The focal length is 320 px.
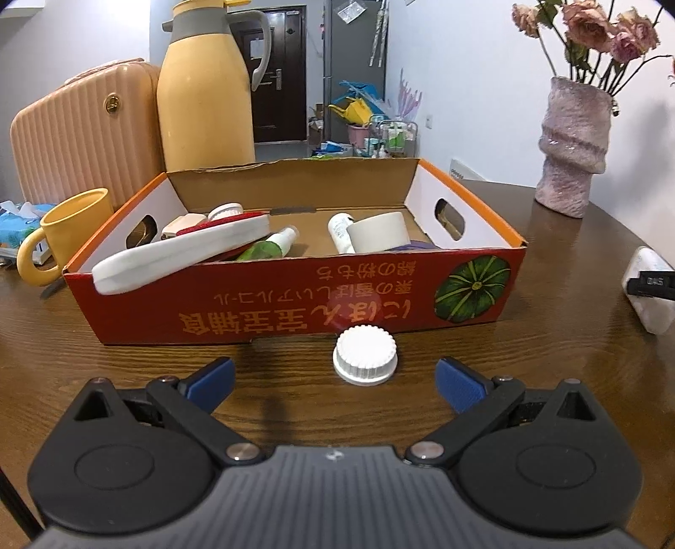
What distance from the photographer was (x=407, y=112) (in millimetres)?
1940

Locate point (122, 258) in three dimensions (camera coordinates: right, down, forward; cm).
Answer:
(-8.7, -1.0, 10.8)

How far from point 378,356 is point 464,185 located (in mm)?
450

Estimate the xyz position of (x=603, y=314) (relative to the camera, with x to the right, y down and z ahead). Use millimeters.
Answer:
(273, 33, 235)

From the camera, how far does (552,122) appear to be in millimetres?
389

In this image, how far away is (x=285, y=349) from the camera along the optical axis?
211 millimetres

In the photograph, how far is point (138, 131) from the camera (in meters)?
0.339

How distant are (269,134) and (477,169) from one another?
12.505 ft

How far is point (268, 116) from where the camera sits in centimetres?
404.8

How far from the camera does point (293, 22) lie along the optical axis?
324.6 centimetres

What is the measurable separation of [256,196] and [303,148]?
4.035m

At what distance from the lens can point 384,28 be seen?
2.125 metres

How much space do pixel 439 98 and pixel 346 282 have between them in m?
1.681

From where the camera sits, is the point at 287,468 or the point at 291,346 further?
the point at 291,346

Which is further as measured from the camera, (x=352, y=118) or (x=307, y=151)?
(x=307, y=151)

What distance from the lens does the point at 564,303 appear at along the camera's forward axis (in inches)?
9.84

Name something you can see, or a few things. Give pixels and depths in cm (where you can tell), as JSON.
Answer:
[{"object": "tape roll", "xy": [378, 232], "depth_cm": 22.5}, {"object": "yellow mug", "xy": [63, 235]}, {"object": "white ribbed cap", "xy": [365, 356], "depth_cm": 18.7}, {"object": "white case", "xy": [182, 254], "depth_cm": 15.1}, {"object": "red cardboard box", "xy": [295, 304], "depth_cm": 19.2}]

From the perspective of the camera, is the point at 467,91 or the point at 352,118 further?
the point at 352,118
